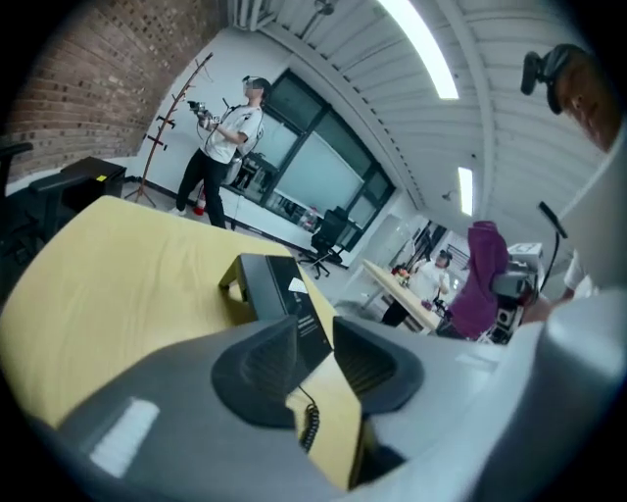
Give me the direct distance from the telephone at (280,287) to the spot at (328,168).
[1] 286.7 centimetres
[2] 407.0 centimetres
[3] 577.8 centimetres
[1] 286.7 centimetres
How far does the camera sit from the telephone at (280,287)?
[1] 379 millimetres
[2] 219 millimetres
[2] 219 millimetres
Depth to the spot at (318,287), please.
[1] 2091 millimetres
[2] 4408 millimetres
[1] 2091 millimetres
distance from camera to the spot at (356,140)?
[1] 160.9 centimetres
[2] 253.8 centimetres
[2] 253.8 centimetres
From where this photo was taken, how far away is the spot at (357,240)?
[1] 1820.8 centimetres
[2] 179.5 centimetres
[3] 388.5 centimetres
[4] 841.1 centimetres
[3] 388.5 centimetres
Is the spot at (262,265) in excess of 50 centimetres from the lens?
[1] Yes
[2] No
[2] No
